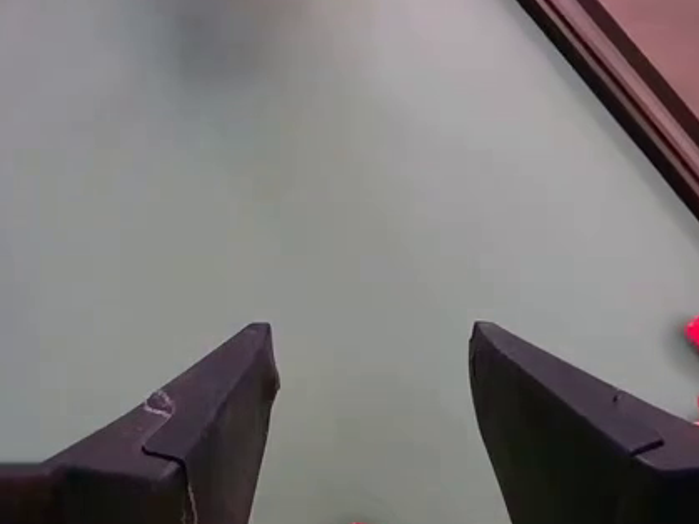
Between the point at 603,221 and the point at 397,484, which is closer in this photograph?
the point at 397,484

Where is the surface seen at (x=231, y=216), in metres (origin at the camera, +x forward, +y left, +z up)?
(0.387, 0.085, 0.033)

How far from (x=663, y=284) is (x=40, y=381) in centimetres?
44.7

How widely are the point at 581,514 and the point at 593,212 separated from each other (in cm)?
40.8

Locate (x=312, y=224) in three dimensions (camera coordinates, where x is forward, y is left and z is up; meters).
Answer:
(0.395, 0.027, 0.027)

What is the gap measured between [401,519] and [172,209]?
25.6 cm

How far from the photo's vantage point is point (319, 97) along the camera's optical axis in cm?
43.3

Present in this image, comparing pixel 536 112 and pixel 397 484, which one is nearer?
pixel 397 484

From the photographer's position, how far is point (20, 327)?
1.107 ft

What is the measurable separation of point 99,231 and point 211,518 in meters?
0.34

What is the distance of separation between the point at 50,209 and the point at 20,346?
9.5 cm

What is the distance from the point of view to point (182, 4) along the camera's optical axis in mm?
443

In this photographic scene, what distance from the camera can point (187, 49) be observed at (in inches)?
16.86

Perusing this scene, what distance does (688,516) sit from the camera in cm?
5.4

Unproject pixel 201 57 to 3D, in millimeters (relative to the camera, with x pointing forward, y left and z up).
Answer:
(428, 118, 163)

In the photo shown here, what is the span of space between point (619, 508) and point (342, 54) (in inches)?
17.27

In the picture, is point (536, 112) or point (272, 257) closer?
point (272, 257)

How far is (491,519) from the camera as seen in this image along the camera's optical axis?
0.34m

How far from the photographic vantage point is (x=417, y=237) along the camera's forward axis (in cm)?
40.6

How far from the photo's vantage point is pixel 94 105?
398mm

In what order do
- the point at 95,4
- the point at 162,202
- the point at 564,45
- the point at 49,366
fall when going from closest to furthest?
the point at 49,366 → the point at 162,202 → the point at 95,4 → the point at 564,45

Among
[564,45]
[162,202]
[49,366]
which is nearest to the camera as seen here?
[49,366]

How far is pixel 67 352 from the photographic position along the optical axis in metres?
0.34
